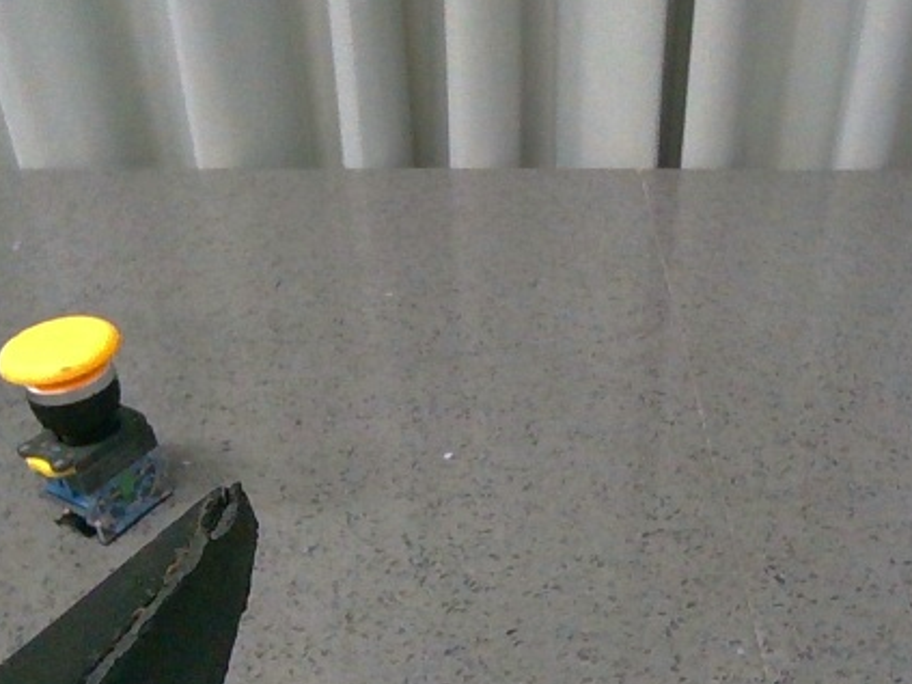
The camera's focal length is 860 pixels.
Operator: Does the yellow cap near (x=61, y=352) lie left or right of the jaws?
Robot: Easy: left.
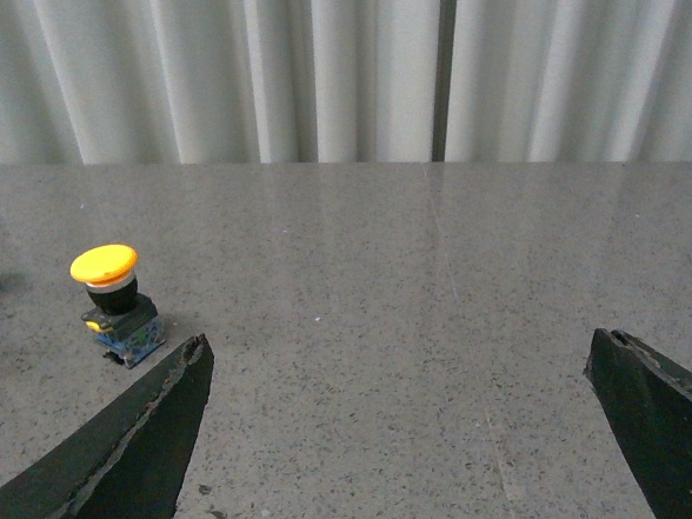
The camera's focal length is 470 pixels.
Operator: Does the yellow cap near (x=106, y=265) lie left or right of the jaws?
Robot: Easy: left.
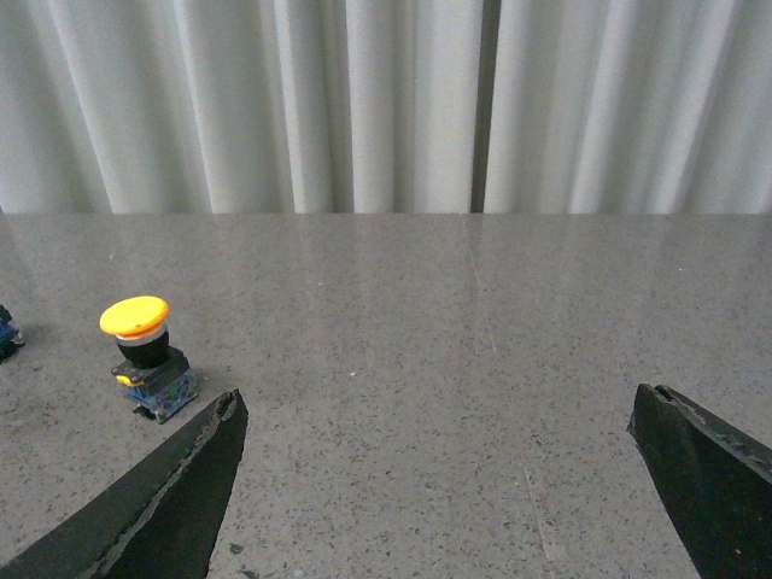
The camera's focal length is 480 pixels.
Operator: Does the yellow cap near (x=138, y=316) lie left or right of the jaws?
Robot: Easy: left.
